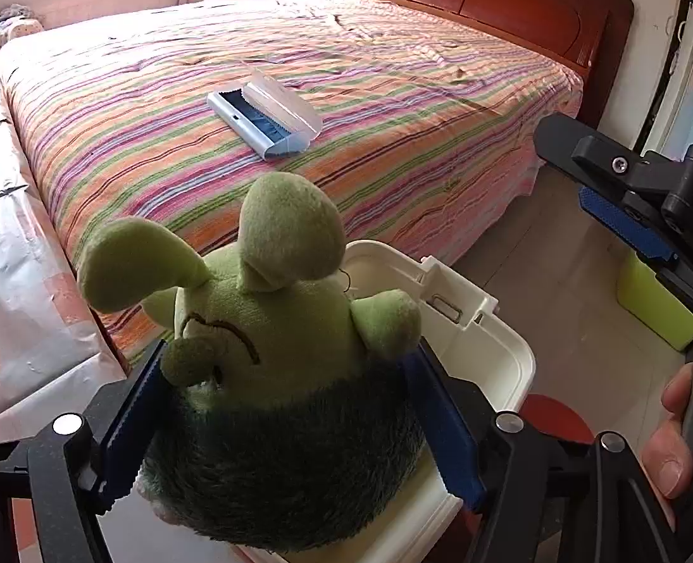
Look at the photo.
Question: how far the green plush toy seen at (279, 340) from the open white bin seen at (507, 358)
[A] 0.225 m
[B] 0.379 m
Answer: A

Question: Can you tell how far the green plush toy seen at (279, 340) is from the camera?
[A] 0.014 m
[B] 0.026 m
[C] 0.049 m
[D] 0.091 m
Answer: D

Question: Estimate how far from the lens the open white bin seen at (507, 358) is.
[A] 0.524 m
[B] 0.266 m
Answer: B

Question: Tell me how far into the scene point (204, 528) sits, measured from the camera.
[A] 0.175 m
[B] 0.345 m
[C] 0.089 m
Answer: C

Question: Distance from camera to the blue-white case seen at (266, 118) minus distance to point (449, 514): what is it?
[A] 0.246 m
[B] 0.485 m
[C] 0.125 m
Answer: A

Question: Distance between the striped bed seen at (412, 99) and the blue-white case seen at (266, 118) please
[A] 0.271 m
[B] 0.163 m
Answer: A

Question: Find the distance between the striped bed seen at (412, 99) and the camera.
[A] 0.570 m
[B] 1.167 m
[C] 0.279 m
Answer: A

